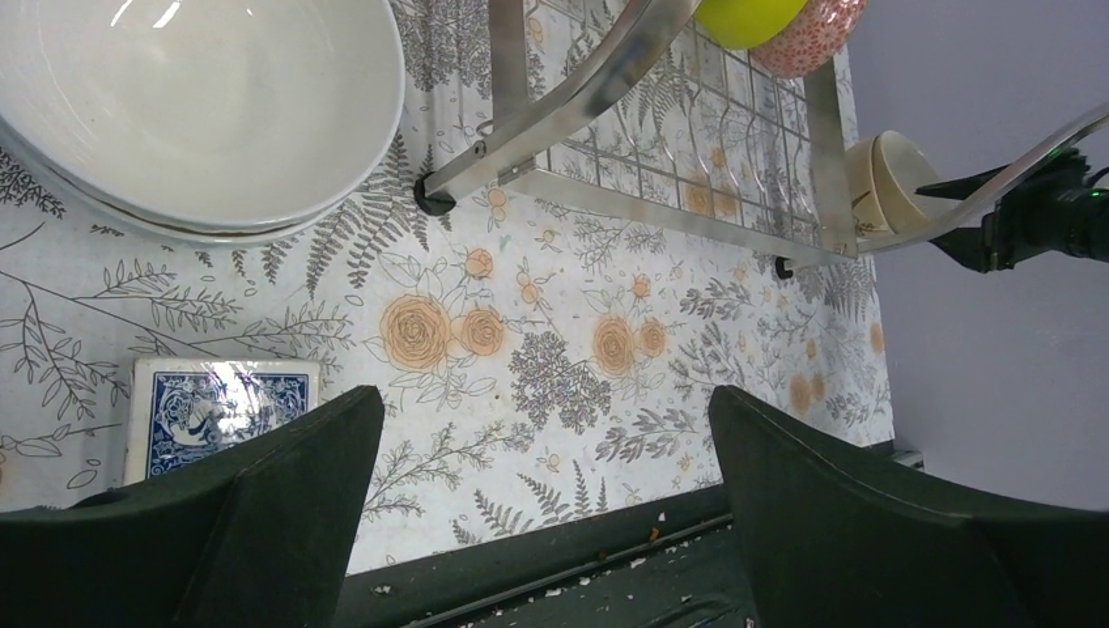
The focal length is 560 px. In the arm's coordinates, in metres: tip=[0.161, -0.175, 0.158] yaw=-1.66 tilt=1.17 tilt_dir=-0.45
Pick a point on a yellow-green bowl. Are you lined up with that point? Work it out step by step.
Yellow-green bowl: at (744, 32)
Where the gripper would land, going straight down: (341, 400)
Gap right in the picture ≈ 0.238 m
Gap up in the picture ≈ 0.264 m
Picture right, in the arm's axes = (cos(yaw), sin(yaw)) = (cos(-1.66), sin(-1.66)) = (-0.089, -0.996)
Picture up, in the arm's axes = (-sin(yaw), cos(yaw)) = (0.996, -0.089)
Move = gap right * picture right + gap up * picture up = 0.238 * (-0.089, -0.996) + 0.264 * (0.996, -0.089) = (0.242, -0.261) m
Target = tip + move = (0.161, -0.175) + (0.242, -0.261) = (0.403, -0.436) m
Distance to move = sqrt(0.242^2 + (-0.261)^2) = 0.356 m
Lined up (within 0.02 m)? 0.356 >= 0.02, so no
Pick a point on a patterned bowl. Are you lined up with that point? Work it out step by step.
Patterned bowl: at (806, 45)
Where the gripper would land, going straight down: (341, 400)
Gap right in the picture ≈ 0.293 m
Gap up in the picture ≈ 0.270 m
Picture right, in the arm's axes = (cos(yaw), sin(yaw)) = (cos(-1.66), sin(-1.66)) = (-0.089, -0.996)
Picture up, in the arm's axes = (-sin(yaw), cos(yaw)) = (0.996, -0.089)
Move = gap right * picture right + gap up * picture up = 0.293 * (-0.089, -0.996) + 0.270 * (0.996, -0.089) = (0.243, -0.316) m
Target = tip + move = (0.161, -0.175) + (0.243, -0.316) = (0.404, -0.491) m
Distance to move = sqrt(0.243^2 + (-0.316)^2) = 0.399 m
Lined up (within 0.02 m)? 0.399 >= 0.02, so no
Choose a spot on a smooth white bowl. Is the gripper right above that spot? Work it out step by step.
Smooth white bowl: at (209, 107)
Where the gripper would land, going straight down: (341, 400)
Gap right in the picture ≈ -0.071 m
Gap up in the picture ≈ 0.106 m
Picture right, in the arm's axes = (cos(yaw), sin(yaw)) = (cos(-1.66), sin(-1.66)) = (-0.089, -0.996)
Picture up, in the arm's axes = (-sin(yaw), cos(yaw)) = (0.996, -0.089)
Move = gap right * picture right + gap up * picture up = -0.071 * (-0.089, -0.996) + 0.106 * (0.996, -0.089) = (0.112, 0.061) m
Target = tip + move = (0.161, -0.175) + (0.112, 0.061) = (0.273, -0.114) m
Distance to move = sqrt(0.112^2 + 0.061^2) = 0.128 m
Lined up (within 0.02 m)? 0.128 >= 0.02, so no
